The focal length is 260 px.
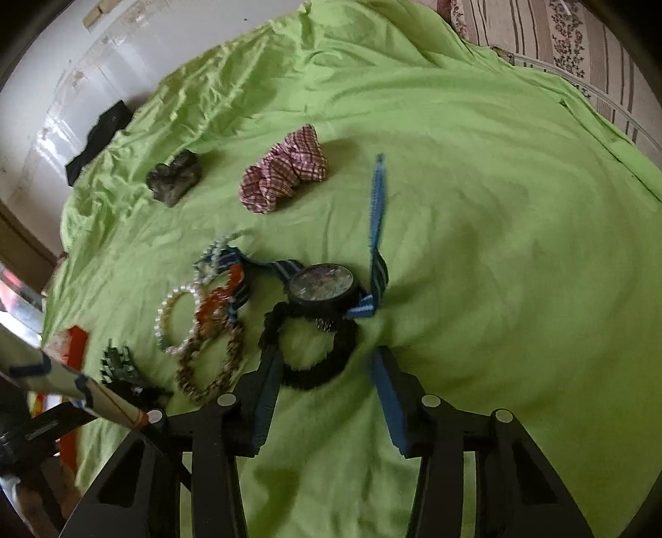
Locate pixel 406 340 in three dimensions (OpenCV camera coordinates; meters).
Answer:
(0.037, 0.026, 0.113)

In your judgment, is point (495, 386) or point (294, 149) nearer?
point (495, 386)

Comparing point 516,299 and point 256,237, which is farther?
point 256,237

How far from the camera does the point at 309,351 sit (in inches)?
5.25

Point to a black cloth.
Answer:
(99, 137)

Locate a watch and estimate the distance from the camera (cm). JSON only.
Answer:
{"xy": [325, 286], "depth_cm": 13.5}

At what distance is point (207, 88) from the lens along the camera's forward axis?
30.8cm

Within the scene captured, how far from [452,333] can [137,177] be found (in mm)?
572

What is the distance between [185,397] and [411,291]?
16.2 centimetres

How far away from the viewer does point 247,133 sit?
1.081 ft

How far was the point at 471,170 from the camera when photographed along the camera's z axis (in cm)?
14.7

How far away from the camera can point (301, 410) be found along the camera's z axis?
4.53 inches

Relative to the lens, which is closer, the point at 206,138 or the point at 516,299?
the point at 516,299

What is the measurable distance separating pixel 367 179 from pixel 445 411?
0.545 ft

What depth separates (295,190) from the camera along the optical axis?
0.678 ft

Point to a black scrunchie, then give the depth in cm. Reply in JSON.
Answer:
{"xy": [319, 356], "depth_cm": 13.0}

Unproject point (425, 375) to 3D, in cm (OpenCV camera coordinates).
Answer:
(4.4, 4.0, 10.2)

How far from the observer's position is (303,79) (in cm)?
28.3

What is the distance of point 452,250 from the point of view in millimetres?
125

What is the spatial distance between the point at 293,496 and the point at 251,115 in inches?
18.15
